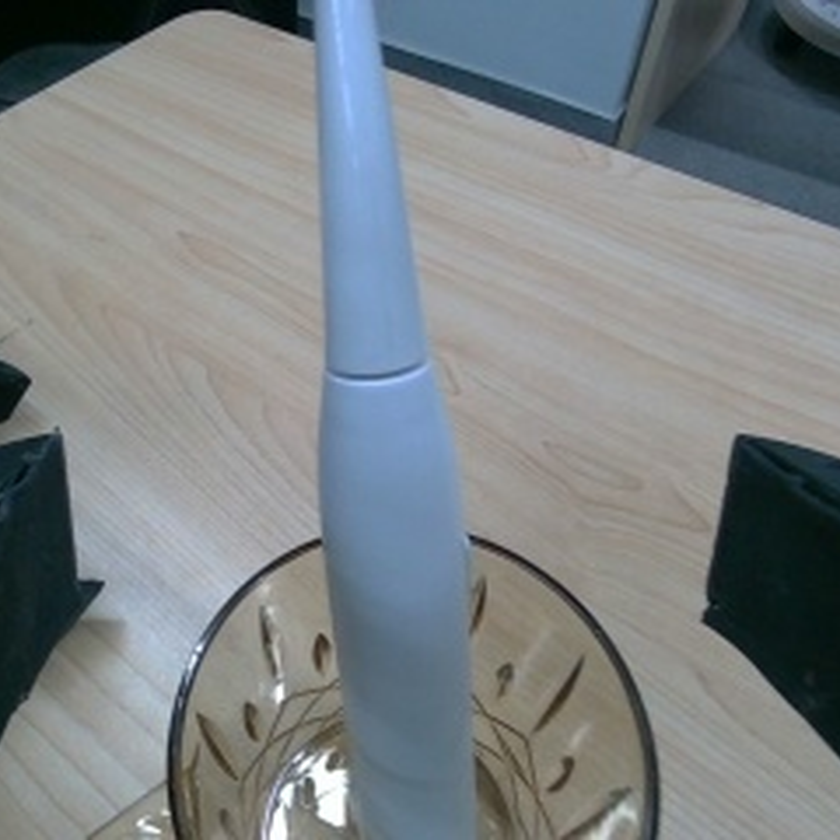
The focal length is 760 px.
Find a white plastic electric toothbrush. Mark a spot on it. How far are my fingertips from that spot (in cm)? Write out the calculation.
Where the fingertips would meet: at (387, 464), depth ≈ 11.2 cm
White plastic electric toothbrush: at (386, 463), depth ≈ 11.1 cm
Forward = object depth − fingertip depth = 11.1 − 11.2 = -0.1 cm
Right of the fingertips ≈ 0.0 cm
Down from the fingertips ≈ 0.0 cm
Straight-line distance = √(forward² + right² + down²) = √((-0.1)² + 0.0² + 0.0²) = 0.1 cm
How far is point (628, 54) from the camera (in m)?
1.223
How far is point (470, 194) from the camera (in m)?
0.368
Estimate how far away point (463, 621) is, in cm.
12.6
